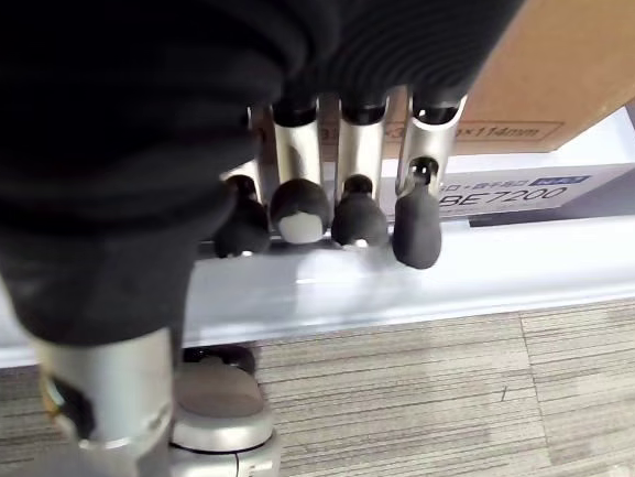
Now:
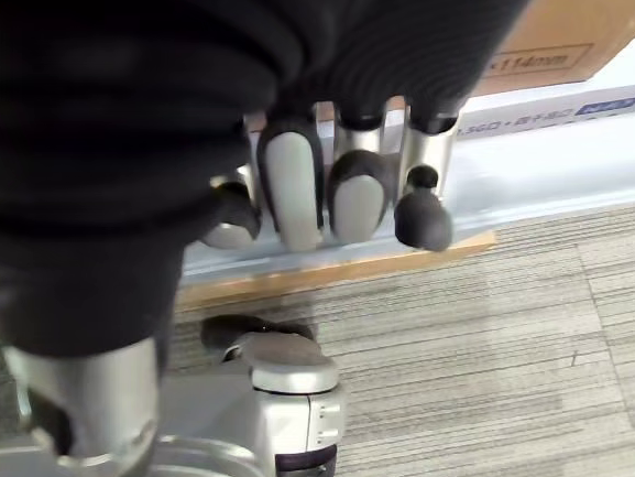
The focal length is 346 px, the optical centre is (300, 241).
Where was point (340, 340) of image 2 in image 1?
[283, 366]
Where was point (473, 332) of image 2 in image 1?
[415, 363]
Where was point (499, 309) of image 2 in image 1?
[439, 341]
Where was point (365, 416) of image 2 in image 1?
[302, 447]
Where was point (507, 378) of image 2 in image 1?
[443, 411]
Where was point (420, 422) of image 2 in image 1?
[356, 454]
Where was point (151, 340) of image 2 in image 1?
on the gripper
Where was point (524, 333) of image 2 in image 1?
[461, 366]
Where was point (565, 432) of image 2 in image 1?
[491, 466]
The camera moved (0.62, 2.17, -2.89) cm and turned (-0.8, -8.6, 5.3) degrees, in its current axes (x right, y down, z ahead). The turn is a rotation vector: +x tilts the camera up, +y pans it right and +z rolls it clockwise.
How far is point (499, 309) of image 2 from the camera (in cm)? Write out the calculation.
Same point in image 1: (439, 341)
Lens distortion: small
Corrected for the turn = (439, 341) rotated by (0.8, 8.6, -5.3) degrees = (512, 327)
Disparity in y = 327 - 309 = 18 px
Pixels from centre = 327 - 241 = 86 px
Depth = (focal length · move down - pixels from centre · move ahead) / disparity = (346 · 2.17 - 86 · (-2.89)) / 18 = (750.82 - (-248.54)) / 18 = 999.36 / 18 = 55.5 cm
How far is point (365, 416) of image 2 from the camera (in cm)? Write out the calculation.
Same point in image 1: (302, 447)
Lens distortion: small
Corrected for the turn = (302, 447) rotated by (0.8, 8.6, -5.3) degrees = (373, 440)
Disparity in y = 440 - 416 = 24 px
Pixels from centre = 440 - 241 = 199 px
Depth = (focal length · move down - pixels from centre · move ahead) / disparity = (346 · 2.17 - 199 · (-2.89)) / 24 = (750.82 - (-575.11)) / 24 = 1325.93 / 24 = 55.2 cm
